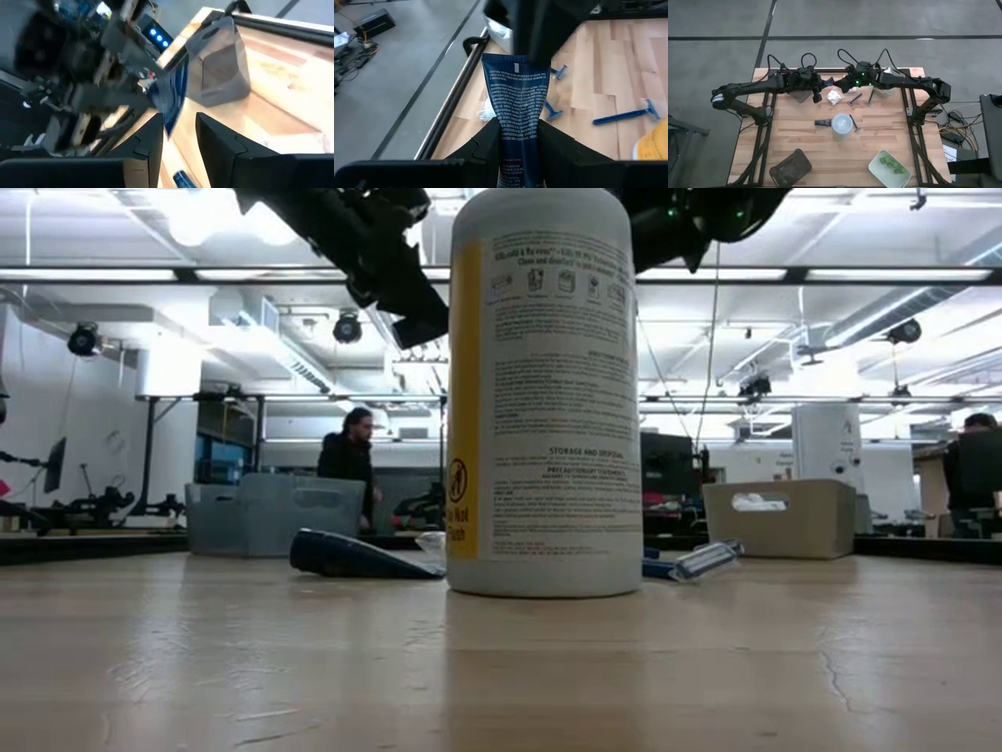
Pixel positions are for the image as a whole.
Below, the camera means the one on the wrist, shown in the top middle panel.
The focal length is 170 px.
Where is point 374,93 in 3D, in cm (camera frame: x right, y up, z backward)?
(-141.6, 2.1, -185.8)

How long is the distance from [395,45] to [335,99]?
94.7cm

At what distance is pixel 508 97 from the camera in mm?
98

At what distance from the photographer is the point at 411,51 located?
85.93 inches

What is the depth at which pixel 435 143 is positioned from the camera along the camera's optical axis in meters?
0.380

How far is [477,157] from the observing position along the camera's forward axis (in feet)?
0.195

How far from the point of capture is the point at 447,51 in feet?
6.613

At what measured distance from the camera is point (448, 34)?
7.304 feet

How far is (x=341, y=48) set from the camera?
2.337 metres

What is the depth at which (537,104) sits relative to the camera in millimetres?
100

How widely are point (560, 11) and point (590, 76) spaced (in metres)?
0.352

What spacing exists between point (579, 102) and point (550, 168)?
0.323 metres

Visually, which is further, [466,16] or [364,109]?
[466,16]

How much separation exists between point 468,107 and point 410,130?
4.256 ft

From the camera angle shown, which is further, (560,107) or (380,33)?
(380,33)

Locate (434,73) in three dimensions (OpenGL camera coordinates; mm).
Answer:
(-741, 242, -1837)

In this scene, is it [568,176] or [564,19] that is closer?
[568,176]
